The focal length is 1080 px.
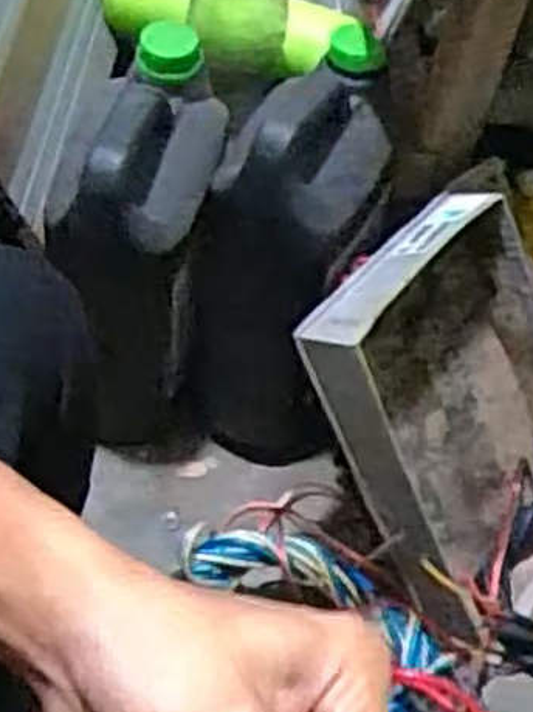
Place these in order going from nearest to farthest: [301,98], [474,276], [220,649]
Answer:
[220,649], [301,98], [474,276]

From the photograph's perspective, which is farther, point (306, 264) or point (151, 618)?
point (306, 264)

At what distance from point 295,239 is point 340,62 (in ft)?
0.509

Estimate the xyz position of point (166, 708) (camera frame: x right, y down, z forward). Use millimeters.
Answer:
(-26, 91, 297)

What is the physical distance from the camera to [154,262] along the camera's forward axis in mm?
790

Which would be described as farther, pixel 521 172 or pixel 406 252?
pixel 521 172

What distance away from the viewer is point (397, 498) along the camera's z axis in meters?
0.802

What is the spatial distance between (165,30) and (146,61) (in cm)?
2.9

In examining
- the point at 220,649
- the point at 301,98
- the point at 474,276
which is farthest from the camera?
the point at 474,276

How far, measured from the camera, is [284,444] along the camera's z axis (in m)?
0.961

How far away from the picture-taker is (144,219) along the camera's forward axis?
0.777 m

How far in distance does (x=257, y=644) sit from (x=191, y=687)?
22 mm

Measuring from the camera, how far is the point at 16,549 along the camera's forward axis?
34.2cm

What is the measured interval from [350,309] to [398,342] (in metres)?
0.108

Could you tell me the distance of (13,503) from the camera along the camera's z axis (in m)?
0.349

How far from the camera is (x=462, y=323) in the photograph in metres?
0.881

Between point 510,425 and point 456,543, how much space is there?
0.110 metres

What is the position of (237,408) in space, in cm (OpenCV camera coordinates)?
(-2.5, 4.4, 94.8)

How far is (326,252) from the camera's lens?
2.633 ft

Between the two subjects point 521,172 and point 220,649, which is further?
point 521,172

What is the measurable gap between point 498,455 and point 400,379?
132mm

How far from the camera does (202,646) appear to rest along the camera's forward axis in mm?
306

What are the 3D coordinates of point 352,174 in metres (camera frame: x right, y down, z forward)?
(0.065, -0.137, 0.803)
